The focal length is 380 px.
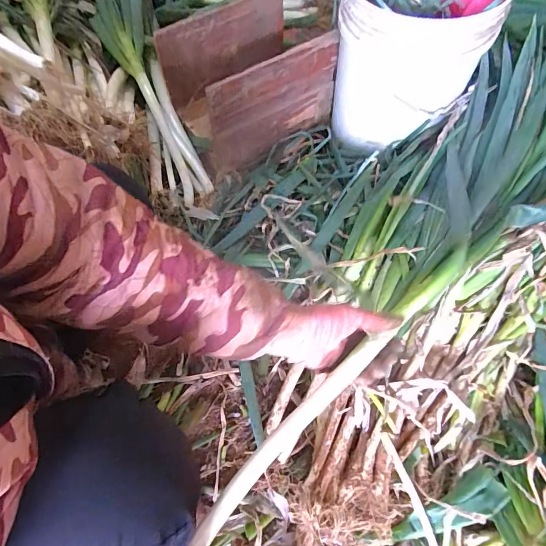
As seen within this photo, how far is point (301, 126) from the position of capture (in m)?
1.006

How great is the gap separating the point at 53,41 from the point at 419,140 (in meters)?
0.826

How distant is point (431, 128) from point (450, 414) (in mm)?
596

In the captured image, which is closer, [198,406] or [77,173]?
[77,173]

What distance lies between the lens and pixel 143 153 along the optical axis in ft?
2.944

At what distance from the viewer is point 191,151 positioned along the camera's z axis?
96.4 cm

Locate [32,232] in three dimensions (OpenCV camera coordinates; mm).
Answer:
(-174, -28, 270)

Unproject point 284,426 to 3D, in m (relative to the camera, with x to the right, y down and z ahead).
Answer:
(0.013, 0.193, 0.457)

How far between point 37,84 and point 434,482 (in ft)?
3.133

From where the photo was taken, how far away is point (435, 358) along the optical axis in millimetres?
649

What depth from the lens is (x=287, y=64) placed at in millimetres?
835

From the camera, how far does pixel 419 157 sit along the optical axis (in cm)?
83.0

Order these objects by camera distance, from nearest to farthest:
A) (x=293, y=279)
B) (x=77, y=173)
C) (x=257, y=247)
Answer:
(x=77, y=173) < (x=293, y=279) < (x=257, y=247)

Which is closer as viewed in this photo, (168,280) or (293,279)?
(168,280)

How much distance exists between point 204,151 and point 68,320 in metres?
0.704

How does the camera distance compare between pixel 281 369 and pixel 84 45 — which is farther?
pixel 84 45

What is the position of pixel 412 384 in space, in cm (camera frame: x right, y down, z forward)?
(21.9, 18.1, 60.1)

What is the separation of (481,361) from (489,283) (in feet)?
0.424

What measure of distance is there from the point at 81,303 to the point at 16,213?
0.313 ft

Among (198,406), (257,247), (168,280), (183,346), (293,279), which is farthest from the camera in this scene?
(257,247)

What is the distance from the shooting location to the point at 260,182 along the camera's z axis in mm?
904

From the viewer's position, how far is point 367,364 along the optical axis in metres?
0.487

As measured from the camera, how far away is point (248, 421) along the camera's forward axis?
695 millimetres
